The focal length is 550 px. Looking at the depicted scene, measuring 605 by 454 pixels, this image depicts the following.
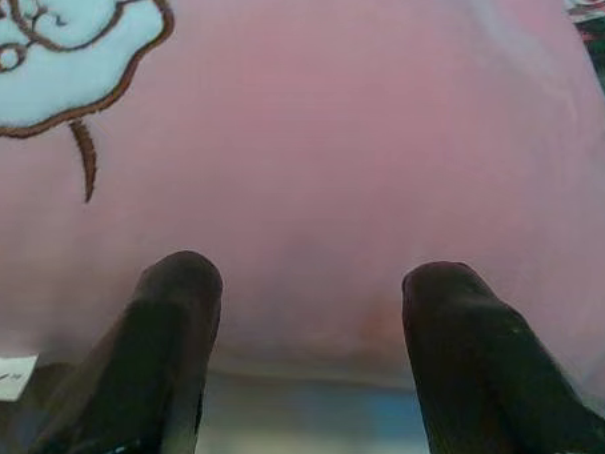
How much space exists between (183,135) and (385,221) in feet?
0.173

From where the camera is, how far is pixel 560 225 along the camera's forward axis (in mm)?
145

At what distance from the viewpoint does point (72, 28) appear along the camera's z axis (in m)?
0.134

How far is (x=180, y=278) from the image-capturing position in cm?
9.0

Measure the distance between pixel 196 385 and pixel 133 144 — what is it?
0.218ft

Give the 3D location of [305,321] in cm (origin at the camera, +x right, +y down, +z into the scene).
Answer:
(0.1, 2.4, 13.6)

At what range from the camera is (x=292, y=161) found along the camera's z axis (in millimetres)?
129

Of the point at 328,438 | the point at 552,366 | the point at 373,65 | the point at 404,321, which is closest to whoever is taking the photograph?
the point at 552,366

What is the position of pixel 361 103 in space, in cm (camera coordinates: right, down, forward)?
(1.4, -3.0, 13.4)

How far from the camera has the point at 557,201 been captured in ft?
0.480

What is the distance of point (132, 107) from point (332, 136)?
49mm

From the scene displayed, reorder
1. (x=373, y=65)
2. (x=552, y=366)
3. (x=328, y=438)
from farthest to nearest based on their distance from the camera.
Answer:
(x=328, y=438)
(x=373, y=65)
(x=552, y=366)

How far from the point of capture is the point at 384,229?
13.1 cm

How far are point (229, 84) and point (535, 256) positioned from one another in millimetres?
87

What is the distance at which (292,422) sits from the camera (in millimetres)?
179

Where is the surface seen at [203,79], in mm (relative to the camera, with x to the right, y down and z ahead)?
(-24, -36, 131)

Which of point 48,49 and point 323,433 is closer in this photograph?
point 48,49

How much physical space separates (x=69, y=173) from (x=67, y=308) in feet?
0.107

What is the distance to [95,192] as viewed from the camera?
0.124m

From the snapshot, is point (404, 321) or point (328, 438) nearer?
point (404, 321)

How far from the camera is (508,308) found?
0.079 meters

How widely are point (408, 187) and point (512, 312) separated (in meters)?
0.059

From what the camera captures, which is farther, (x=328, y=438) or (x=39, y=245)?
(x=328, y=438)
